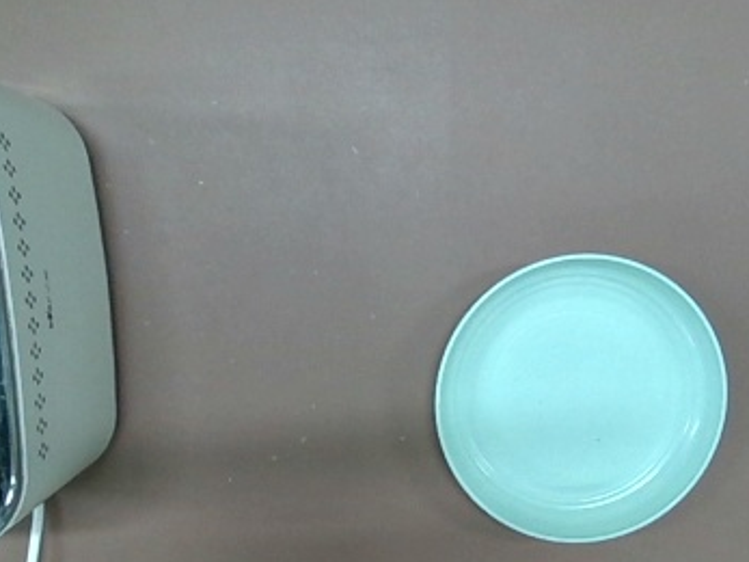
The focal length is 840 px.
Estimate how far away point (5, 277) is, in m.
0.401
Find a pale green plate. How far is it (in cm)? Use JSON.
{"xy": [581, 396], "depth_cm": 58.2}
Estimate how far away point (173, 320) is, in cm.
57.6
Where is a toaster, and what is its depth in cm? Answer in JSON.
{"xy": [42, 297], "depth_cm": 43.9}
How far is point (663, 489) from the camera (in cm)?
58.4
